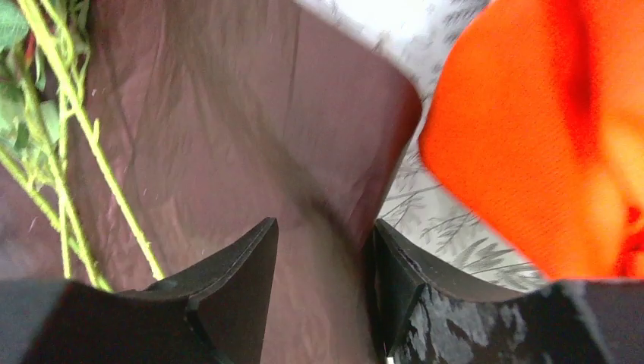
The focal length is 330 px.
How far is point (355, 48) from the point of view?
0.185 metres

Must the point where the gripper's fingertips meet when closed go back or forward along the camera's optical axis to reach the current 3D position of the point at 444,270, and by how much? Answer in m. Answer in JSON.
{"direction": "back", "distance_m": 0.063}

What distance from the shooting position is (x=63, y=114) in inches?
10.76

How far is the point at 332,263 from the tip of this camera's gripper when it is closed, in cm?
6.1

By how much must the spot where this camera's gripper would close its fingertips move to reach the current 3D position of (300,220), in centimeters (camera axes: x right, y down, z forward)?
(-1.5, 0.4, 6.4)

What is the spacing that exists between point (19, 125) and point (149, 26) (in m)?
0.144

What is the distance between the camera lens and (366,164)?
0.187 meters

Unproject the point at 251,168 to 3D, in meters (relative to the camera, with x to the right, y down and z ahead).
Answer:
(-0.050, -0.012, 0.224)

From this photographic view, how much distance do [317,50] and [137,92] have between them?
156 millimetres

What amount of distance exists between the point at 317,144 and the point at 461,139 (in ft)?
0.374

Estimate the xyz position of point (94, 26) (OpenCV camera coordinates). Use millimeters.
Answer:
(-180, -124, 253)

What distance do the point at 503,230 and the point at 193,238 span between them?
9.07 inches

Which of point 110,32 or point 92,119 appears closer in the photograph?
point 110,32

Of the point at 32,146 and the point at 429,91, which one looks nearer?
the point at 429,91

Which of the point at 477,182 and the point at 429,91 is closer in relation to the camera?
the point at 477,182

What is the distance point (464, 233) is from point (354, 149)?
7.8 centimetres

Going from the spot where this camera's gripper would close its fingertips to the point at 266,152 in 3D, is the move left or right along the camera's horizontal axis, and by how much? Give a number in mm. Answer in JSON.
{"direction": "left", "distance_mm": 38}

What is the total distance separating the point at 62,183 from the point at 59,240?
0.071 meters

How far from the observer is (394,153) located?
18.3cm

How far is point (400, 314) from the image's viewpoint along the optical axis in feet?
0.295

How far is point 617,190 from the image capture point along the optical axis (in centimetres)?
8.3

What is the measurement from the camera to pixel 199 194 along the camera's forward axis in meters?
0.248

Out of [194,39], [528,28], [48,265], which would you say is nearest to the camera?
[528,28]

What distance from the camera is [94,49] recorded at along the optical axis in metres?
0.259

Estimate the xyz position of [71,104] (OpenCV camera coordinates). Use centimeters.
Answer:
(-20.9, -6.7, 26.8)

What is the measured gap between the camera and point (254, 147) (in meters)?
0.220

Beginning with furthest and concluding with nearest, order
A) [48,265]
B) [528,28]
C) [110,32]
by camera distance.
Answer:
[48,265] → [110,32] → [528,28]
